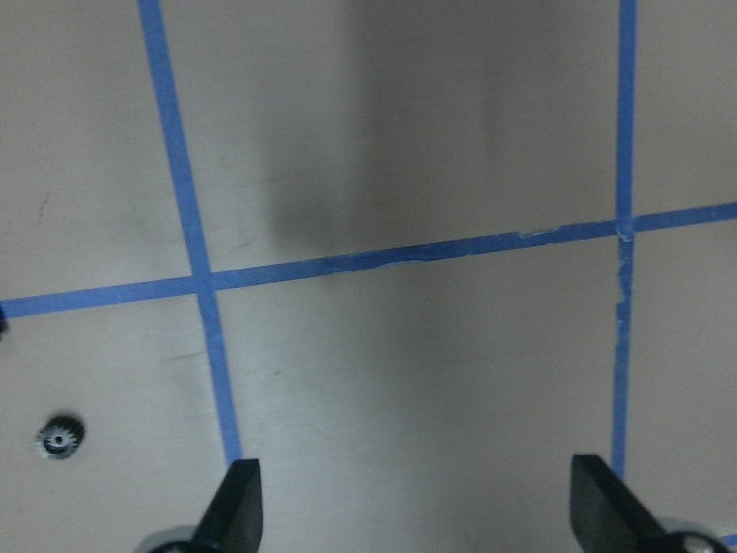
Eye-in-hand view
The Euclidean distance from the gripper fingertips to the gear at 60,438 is 23.8 cm.
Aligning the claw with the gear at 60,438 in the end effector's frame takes 18.9 cm to the left and 4.8 cm down.
